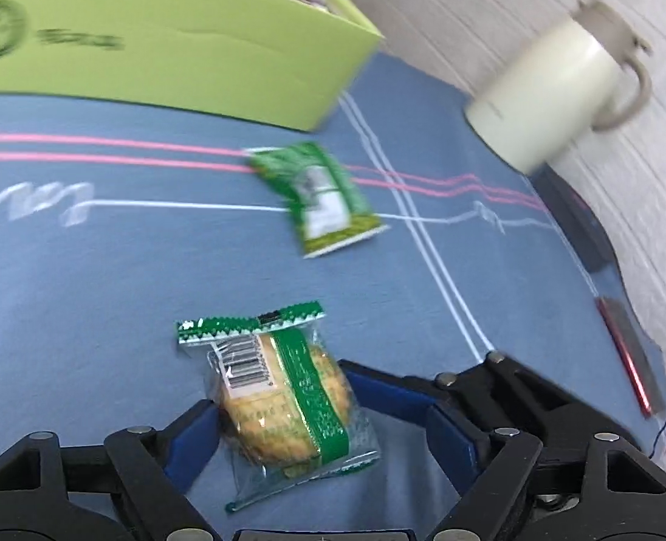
How far off is pixel (x=400, y=271) from whoever took this picture (cm)? Number only.
=> 28.3
Estimate how far from the lens pixel (x=54, y=171) is. [cm] Number only.
=> 18.2
State how much farther from the camera pixel (x=607, y=275) is than pixel (x=137, y=493). [cm] Number only.
=> 46.4
What's the range from the camera to pixel (x=504, y=469) (cm)? Number only.
=> 8.0
Determine whether pixel (x=607, y=248) or pixel (x=174, y=397) is closer to the camera.
=> pixel (x=174, y=397)
Estimate how far pixel (x=137, y=493) lies from pixel (x=54, y=171) in the physical scene. [cm] Number only.
=> 17.3
